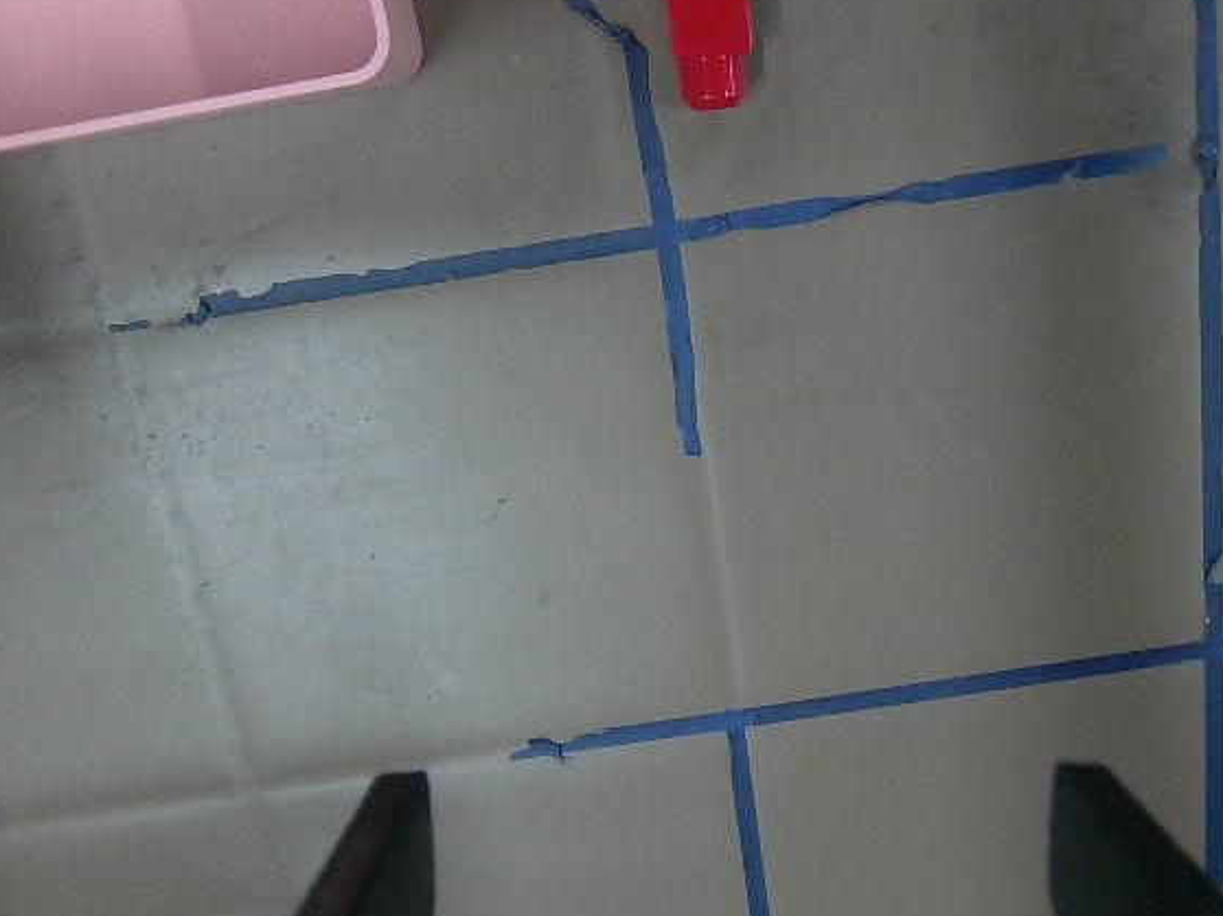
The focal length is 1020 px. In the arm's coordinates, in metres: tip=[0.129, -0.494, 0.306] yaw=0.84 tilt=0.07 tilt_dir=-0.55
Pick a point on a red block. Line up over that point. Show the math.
Red block: at (711, 27)
Spot straight below the gripper: (678, 424)
Gap right in the picture ≈ 0.015 m
Gap up in the picture ≈ 0.165 m
Picture right, in the arm's axes = (cos(yaw), sin(yaw)) = (cos(0.84), sin(0.84)) = (0.667, 0.745)
Picture up, in the arm's axes = (-sin(yaw), cos(yaw)) = (-0.745, 0.667)
Move = gap right × picture right + gap up × picture up = 0.015 × (0.667, 0.745) + 0.165 × (-0.745, 0.667) = (-0.113, 0.121) m
Goal = tip + move = (0.129, -0.494) + (-0.113, 0.121) = (0.016, -0.373) m
Distance to move = √((-0.113)² + 0.121²) = 0.166 m
Already lined up (within 0.02 m)? 0.166 ≥ 0.02, so no
